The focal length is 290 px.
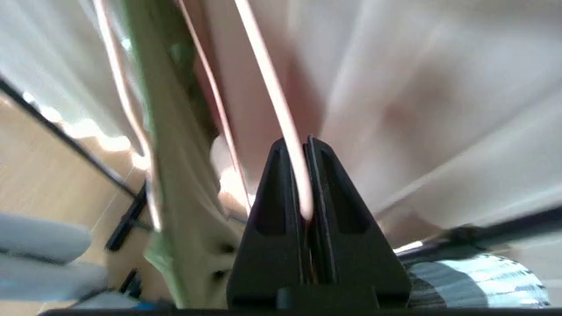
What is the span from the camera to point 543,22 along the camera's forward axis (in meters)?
0.272

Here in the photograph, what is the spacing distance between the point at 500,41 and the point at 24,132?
1.574 metres

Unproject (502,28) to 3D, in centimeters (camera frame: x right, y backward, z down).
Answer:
(23.5, -29.1, -13.5)

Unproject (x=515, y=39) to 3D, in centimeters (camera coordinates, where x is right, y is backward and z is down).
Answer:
(25.2, -29.6, -12.5)

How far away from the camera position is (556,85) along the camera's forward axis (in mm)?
326

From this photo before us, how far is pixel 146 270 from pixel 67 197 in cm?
43.6

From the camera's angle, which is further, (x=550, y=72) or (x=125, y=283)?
(x=125, y=283)

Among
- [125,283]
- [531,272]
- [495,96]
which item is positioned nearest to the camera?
[495,96]

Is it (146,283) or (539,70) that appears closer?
(539,70)

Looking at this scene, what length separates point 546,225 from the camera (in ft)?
0.716

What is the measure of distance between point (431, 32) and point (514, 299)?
2.184 ft

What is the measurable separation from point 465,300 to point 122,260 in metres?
1.114

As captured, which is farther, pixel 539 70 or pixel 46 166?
pixel 46 166

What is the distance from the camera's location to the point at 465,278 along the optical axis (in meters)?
0.760

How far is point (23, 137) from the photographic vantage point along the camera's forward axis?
117.7 cm

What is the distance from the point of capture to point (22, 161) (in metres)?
1.146

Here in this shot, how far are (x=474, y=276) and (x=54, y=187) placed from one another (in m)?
1.462

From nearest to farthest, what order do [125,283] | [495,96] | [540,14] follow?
[540,14] < [495,96] < [125,283]

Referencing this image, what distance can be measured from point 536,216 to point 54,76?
3.257 ft

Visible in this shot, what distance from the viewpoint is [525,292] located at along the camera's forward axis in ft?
2.007

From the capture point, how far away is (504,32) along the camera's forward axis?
11.54 inches

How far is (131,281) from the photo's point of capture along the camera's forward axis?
1.008m

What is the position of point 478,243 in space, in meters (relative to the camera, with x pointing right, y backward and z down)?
(0.194, -0.271, 0.083)
